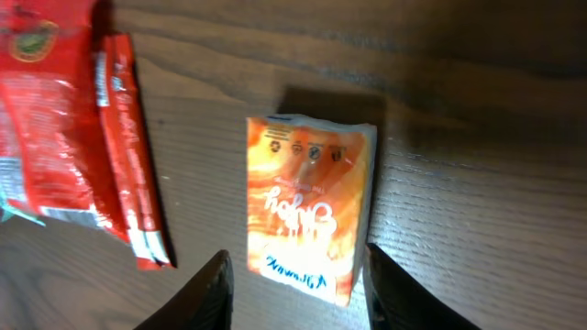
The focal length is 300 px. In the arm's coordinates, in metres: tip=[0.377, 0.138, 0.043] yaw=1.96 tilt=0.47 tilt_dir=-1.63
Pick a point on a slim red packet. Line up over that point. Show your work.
Slim red packet: pixel (121, 115)
Spot straight below the gripper: (317, 239)
Offset right in the image ≈ -0.132 m
Offset up in the image ≈ 0.043 m
Image right, in the arm's axes = (cos(yaw), sin(yaw)) = (cos(1.96), sin(1.96)) = (-0.379, 0.925)
Image up, in the arm's axes = (-sin(yaw), cos(yaw)) = (-0.925, -0.379)
Move = offset right · image right + offset up · image up = -0.132 · (-0.379, 0.925) + 0.043 · (-0.925, -0.379) = (0.010, -0.138) m
New position = tip + move = (0.377, 0.138) + (0.010, -0.138) = (0.387, 0.000) m
Length of the move = √(0.010² + (-0.138)²) = 0.138 m
Lined up to begin with (within 0.02 m)? 0.138 ≥ 0.02, so no
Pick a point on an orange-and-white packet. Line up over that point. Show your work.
Orange-and-white packet: pixel (310, 155)
Spot straight below the gripper: (317, 239)
Offset right in the image ≈ -0.004 m
Offset up in the image ≈ 0.033 m
Image right, in the arm's axes = (cos(yaw), sin(yaw)) = (cos(1.96), sin(1.96)) = (-0.379, 0.925)
Image up, in the arm's axes = (-sin(yaw), cos(yaw)) = (-0.925, -0.379)
Move = offset right · image right + offset up · image up = -0.004 · (-0.379, 0.925) + 0.033 · (-0.925, -0.379) = (-0.029, -0.016) m
New position = tip + move = (0.377, 0.138) + (-0.029, -0.016) = (0.348, 0.122) m
Length of the move = √((-0.029)² + (-0.016)²) = 0.033 m
Lined up to begin with (within 0.02 m)? 0.033 ≥ 0.02, so no
